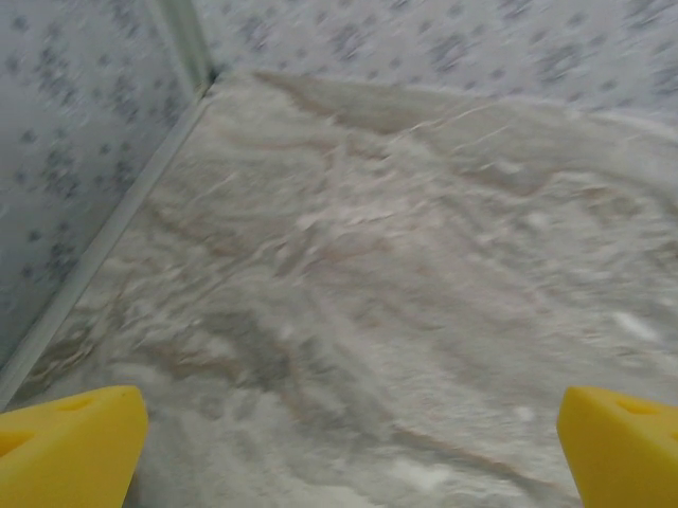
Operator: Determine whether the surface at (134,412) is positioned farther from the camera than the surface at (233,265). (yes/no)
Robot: No.
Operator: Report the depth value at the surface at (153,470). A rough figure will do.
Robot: Around 27cm.
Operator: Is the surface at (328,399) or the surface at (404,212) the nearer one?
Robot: The surface at (328,399).
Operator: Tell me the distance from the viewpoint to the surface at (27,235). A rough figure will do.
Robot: Around 36cm.
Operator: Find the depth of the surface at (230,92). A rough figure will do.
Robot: Around 49cm.
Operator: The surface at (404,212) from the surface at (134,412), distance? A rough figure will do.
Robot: Around 31cm.
